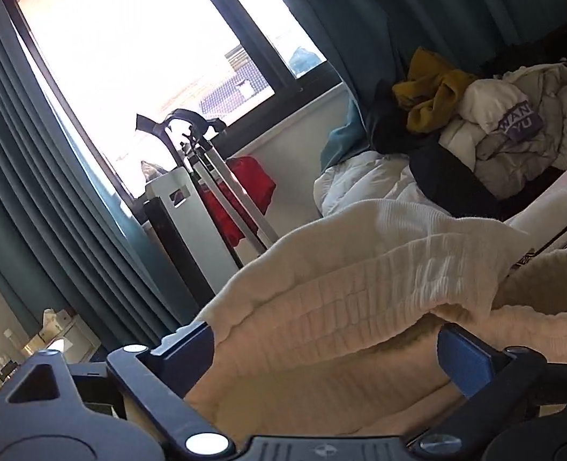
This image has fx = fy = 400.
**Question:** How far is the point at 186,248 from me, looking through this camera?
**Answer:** 79.3 centimeters or so.

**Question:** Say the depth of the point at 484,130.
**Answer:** Roughly 83.9 centimeters.

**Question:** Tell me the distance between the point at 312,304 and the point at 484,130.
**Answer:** Straight line: 85.5 centimeters.

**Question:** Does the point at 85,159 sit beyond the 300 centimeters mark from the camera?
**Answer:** No

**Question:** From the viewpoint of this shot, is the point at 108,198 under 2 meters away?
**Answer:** Yes

